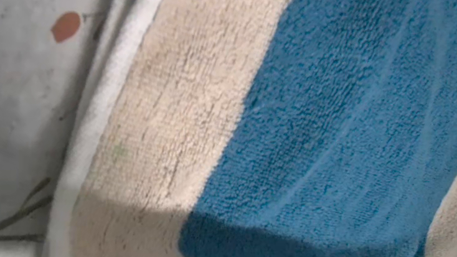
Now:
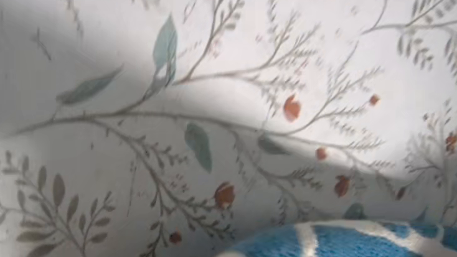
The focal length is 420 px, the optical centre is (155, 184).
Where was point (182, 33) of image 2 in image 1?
out of view
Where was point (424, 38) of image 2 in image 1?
out of view
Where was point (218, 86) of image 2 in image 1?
out of view
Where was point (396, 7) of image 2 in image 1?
out of view
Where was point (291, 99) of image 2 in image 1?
out of view
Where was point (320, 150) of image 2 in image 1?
out of view
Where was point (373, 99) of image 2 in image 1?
out of view
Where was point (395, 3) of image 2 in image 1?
out of view
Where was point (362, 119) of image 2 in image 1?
out of view
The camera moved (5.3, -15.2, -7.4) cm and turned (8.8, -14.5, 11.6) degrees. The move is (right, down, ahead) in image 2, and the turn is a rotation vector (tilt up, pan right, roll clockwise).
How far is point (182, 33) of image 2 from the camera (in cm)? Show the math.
In image 1: out of view, so can't triangulate
Depth ~ 17.3 cm
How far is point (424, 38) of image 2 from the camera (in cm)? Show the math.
In image 1: out of view, so can't triangulate
Depth ~ 23.9 cm
